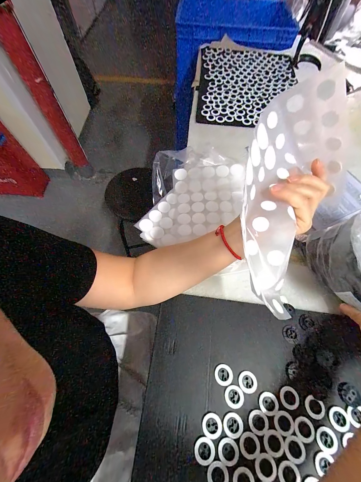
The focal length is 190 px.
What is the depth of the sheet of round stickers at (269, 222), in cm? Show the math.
Edges: (325, 67), (282, 319)
Real span ≈ 31.9 cm
Apparent span = √((325 − 282)² + (319 − 67)²) = 256 px
Depth = focal length × real span / apparent span = 190 × 31.9 / 256 = 23.7 cm
